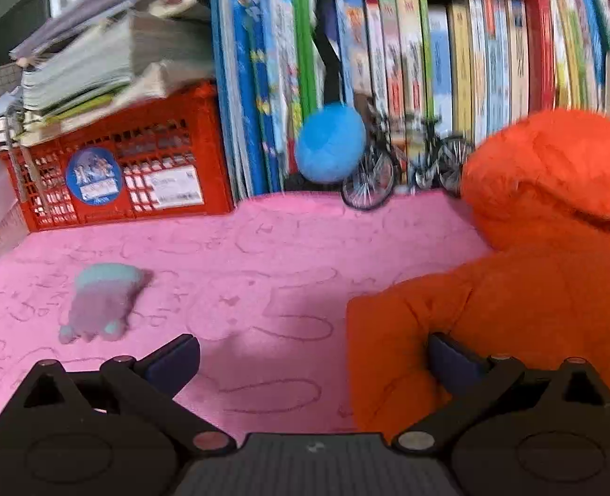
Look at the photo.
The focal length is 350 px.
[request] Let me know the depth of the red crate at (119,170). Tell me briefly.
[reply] It's about 364 millimeters away.
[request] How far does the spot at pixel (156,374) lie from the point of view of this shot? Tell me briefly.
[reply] I'd estimate 98 millimeters.
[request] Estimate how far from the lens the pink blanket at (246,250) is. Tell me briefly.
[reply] The depth is 293 millimeters.
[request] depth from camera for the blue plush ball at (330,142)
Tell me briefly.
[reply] Estimated at 302 millimeters.
